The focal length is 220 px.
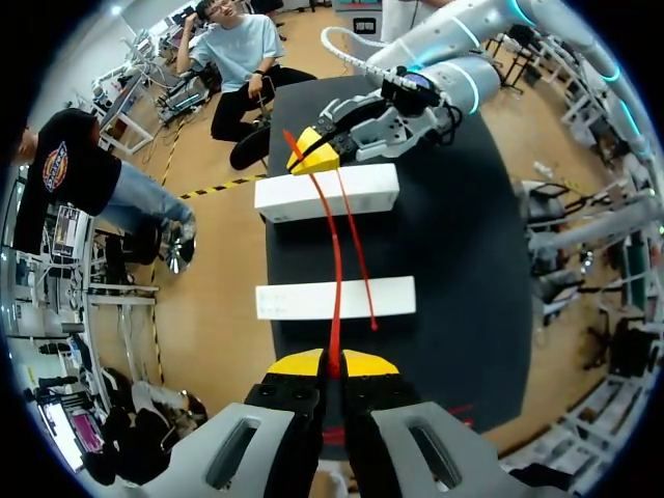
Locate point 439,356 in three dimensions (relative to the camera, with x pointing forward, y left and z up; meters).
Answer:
(0.427, -0.234, -0.228)

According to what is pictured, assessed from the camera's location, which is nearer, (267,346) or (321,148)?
(321,148)

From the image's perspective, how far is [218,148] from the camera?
1.505 metres

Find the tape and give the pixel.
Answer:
(338, 274)

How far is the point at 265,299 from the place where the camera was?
14.57 inches

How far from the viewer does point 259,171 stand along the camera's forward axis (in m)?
1.417

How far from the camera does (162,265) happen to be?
55.28 inches

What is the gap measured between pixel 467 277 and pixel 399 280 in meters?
0.219

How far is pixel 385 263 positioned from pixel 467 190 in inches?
11.59

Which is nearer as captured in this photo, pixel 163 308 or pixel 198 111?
pixel 163 308

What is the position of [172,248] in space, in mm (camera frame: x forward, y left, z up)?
(1338, 1251, 63)

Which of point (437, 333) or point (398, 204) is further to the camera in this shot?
point (398, 204)

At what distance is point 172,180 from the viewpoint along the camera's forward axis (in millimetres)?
1521

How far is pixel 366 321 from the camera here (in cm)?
45.6

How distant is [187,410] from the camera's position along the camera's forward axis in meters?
1.065

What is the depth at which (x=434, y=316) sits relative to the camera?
44.3 centimetres

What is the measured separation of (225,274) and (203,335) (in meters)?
0.488

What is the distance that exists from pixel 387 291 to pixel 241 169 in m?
0.778
